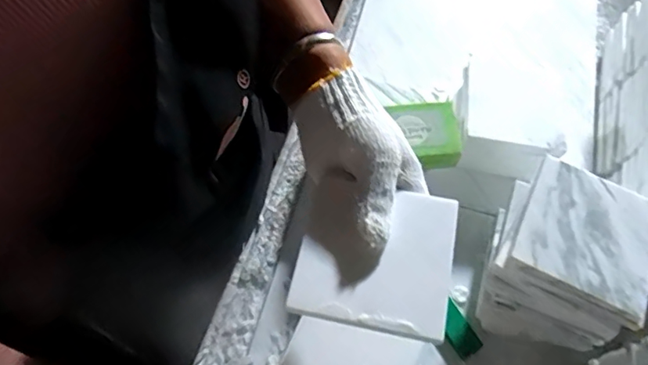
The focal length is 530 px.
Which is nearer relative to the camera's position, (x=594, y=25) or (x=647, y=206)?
(x=647, y=206)

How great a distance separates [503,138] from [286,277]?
0.257 metres

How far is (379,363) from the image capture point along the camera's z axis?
0.435 metres

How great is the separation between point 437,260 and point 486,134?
22.0 cm

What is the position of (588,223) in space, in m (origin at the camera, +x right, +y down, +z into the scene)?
(0.208, 0.032, 0.413)

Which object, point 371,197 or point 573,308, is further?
point 573,308

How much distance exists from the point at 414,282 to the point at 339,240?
0.063 meters

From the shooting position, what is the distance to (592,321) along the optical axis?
1.320ft

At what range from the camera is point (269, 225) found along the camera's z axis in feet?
1.827

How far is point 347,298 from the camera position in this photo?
337 mm

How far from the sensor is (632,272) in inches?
15.57

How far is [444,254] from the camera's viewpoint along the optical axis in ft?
1.174

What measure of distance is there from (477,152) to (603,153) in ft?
0.575

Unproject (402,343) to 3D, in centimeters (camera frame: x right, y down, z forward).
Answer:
(6.5, 13.3, 43.8)

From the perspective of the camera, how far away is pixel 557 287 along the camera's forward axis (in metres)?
0.396

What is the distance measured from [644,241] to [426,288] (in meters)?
0.196

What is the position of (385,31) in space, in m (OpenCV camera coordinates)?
(0.079, -0.194, 0.679)

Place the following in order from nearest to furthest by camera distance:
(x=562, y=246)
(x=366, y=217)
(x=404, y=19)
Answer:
(x=366, y=217) < (x=562, y=246) < (x=404, y=19)

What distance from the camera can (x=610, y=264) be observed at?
15.77 inches

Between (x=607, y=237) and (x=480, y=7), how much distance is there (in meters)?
0.396

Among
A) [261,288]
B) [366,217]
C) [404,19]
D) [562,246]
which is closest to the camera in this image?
[366,217]

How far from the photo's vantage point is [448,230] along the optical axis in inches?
14.37

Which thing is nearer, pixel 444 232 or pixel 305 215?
pixel 444 232
